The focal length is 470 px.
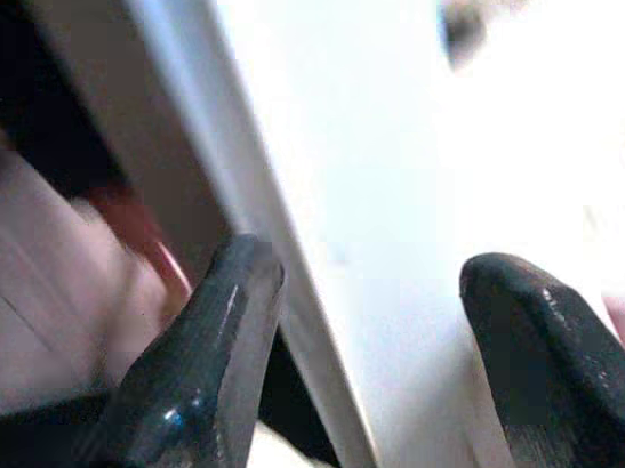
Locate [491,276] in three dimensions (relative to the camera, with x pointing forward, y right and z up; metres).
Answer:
(0.090, 0.035, -0.008)

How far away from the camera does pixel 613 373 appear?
0.060 meters

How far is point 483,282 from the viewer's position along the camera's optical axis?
9.4 centimetres

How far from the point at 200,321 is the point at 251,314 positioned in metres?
0.010

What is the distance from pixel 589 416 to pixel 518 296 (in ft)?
0.074

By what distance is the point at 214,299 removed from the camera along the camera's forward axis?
0.241 feet

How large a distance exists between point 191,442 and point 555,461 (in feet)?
0.166

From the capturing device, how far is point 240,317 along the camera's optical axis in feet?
0.235

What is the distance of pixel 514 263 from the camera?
8.7 cm

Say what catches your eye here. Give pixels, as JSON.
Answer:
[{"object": "white pillar", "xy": [338, 122]}]

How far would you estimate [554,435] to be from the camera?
0.065 metres

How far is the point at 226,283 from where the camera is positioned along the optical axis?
0.253ft

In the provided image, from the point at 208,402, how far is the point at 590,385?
49mm

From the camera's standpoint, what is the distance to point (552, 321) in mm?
68

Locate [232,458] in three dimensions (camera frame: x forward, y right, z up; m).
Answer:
(0.070, -0.012, -0.033)
